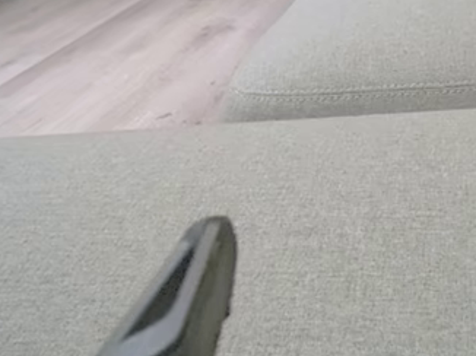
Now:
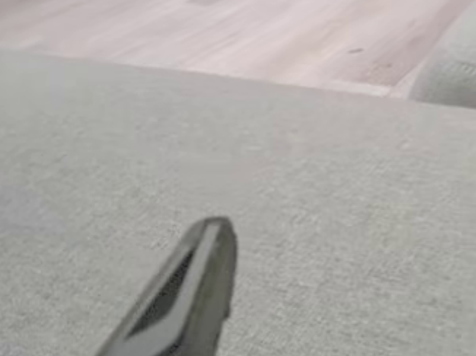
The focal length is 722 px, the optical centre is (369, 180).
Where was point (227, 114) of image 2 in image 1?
[57, 155]
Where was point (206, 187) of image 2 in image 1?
[54, 201]
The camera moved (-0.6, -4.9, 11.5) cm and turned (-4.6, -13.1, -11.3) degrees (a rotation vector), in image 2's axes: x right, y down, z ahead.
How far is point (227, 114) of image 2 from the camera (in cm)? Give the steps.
In image 1: (57, 155)
Lens distortion: small
Corrected for the turn = (57, 155) rotated by (4.6, 13.1, 11.3) degrees = (251, 59)
Shift in y = 59 - 114 = -55 px
Pixels from centre = 59 - 180 = -121 px
Depth = (focal length * move down - pixels from centre * move ahead) / shift = (722 * (-4.9) - (-121) * 11.5) / (-55) = (-3537.8 - (-1391.5)) / (-55) = -2146.3 / (-55) = 39.0 cm
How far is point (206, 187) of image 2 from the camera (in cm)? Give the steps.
In image 1: (54, 201)
Lens distortion: small
Corrected for the turn = (54, 201) rotated by (4.6, 13.1, 11.3) degrees = (241, 101)
Shift in y = 101 - 187 = -86 px
Pixels from centre = 101 - 180 = -79 px
Depth = (focal length * move down - pixels from centre * move ahead) / shift = (722 * (-4.9) - (-79) * 11.5) / (-86) = (-3537.8 - (-908.5)) / (-86) = -2629.3 / (-86) = 30.6 cm
